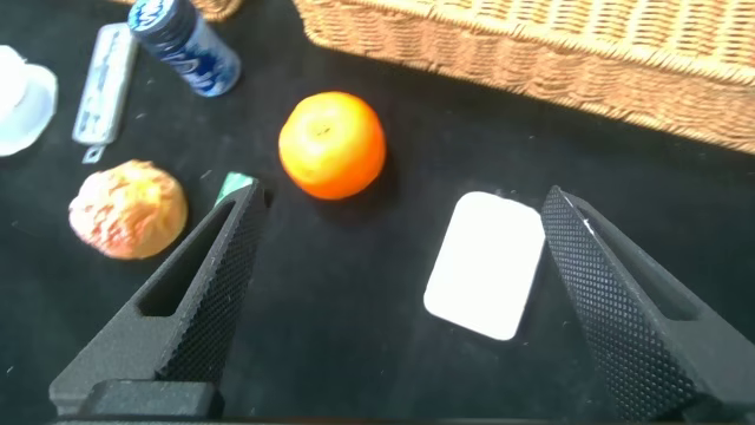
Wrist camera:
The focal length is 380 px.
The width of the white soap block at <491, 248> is 60 mm.
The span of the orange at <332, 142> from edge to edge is 72 mm.
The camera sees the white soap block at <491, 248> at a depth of 250 mm.
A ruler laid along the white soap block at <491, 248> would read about 88 mm.
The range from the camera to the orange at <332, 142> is 250 mm.
